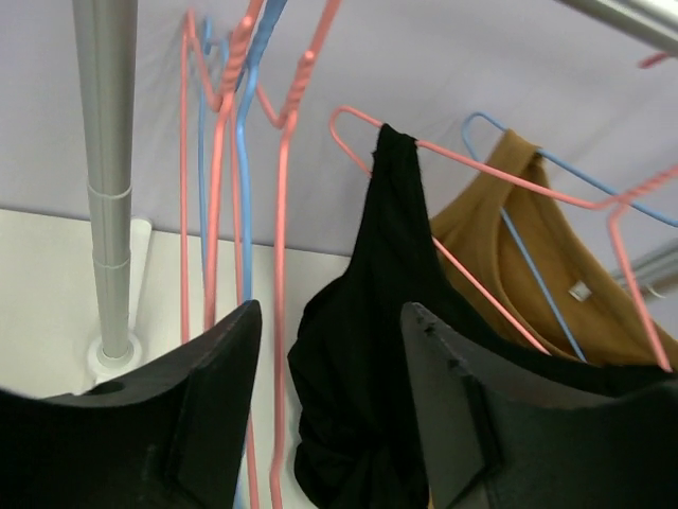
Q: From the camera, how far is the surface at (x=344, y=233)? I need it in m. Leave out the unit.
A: 0.634
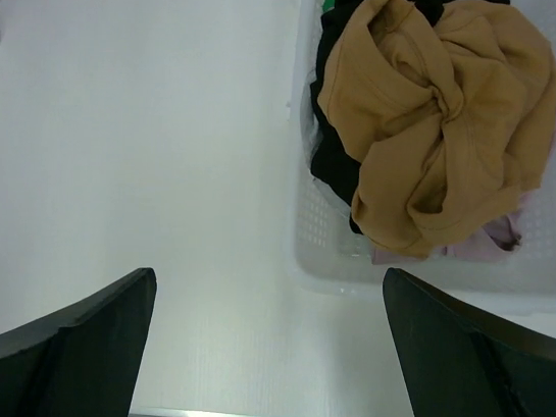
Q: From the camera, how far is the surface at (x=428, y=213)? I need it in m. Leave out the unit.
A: 0.317
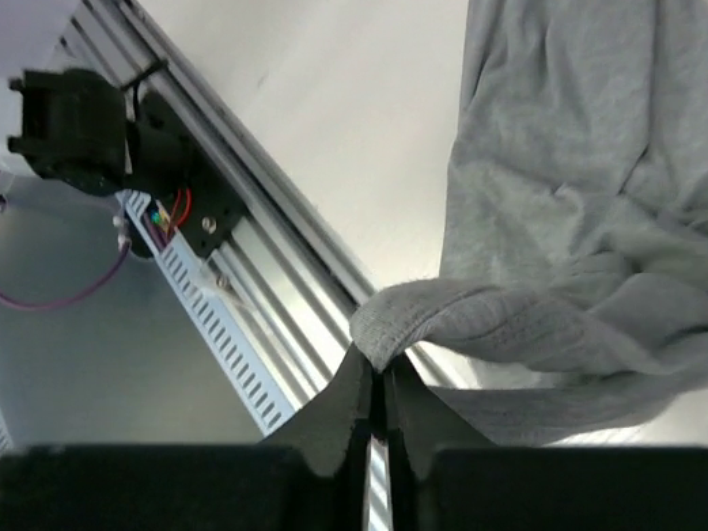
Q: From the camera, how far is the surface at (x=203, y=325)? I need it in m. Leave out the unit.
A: 0.509
